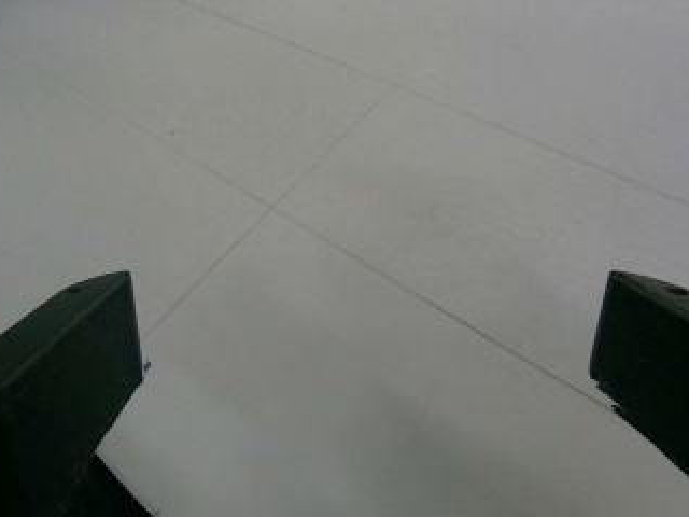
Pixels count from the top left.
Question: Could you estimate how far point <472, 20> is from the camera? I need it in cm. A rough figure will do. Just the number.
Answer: 26

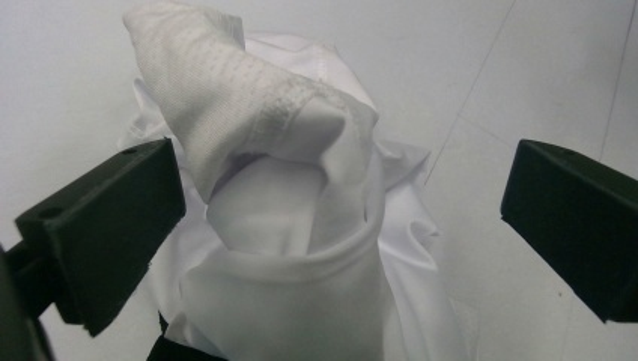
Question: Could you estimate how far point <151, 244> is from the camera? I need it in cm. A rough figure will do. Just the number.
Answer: 8

